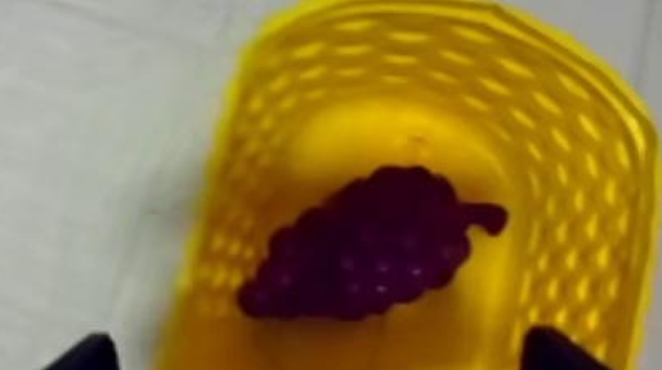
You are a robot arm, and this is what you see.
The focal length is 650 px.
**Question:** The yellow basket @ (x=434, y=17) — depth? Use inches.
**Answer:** 9.6 in.

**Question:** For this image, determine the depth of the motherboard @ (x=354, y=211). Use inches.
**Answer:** Motherboard not found.

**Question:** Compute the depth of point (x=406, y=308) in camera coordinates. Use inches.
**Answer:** 12.3 in.

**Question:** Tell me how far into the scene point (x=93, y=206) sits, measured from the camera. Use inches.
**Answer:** 12.2 in.

